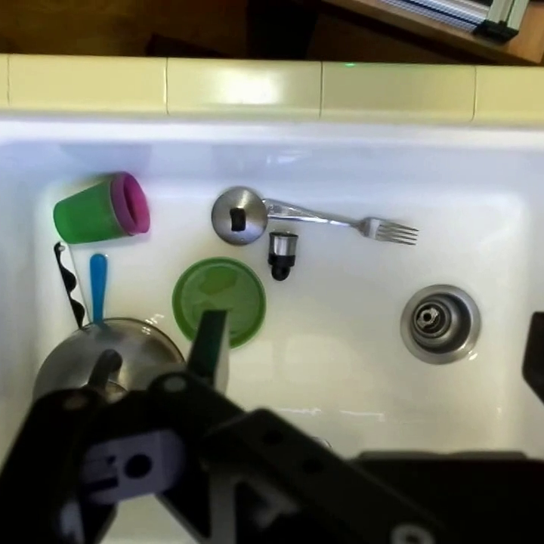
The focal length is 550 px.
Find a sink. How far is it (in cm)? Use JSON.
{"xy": [328, 347], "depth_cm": 76.9}
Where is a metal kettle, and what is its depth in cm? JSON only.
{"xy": [146, 347], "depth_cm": 70.6}
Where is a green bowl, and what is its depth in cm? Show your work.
Position in the image: (220, 287)
Endpoints: (172, 292), (265, 308)
Apparent size = √((265 - 172)² + (308 - 292)²) = 94 px
Actual size ≈ 12.3 cm
Distance from the camera = focal length × actual size / apparent size = 550 × 12.3 / 94 = 72.0 cm
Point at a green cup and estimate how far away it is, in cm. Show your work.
Position in the image: (90, 211)
Endpoints: (54, 218), (146, 200)
Apparent size = √((146 - 54)² + (218 - 200)²) = 94 px
Actual size ≈ 11.7 cm
Distance from the camera = focal length × actual size / apparent size = 550 × 11.7 / 94 = 68.5 cm
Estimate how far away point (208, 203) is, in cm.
74.3
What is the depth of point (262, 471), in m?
0.084
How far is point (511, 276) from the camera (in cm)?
75.8
